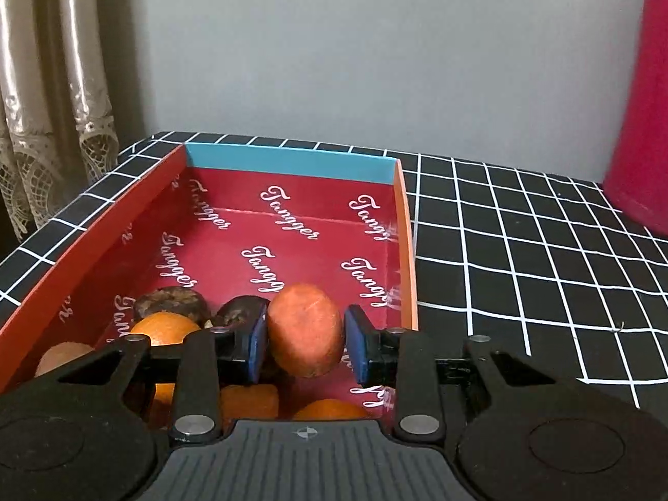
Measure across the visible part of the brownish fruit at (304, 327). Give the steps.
Real size ≈ 3.3 cm
Edges: (300, 283), (310, 376)
Apparent size = √((310 − 300)² + (376 − 283)²) = 94 px
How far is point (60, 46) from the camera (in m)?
0.41
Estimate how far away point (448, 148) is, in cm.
44.0
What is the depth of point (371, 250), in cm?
26.7
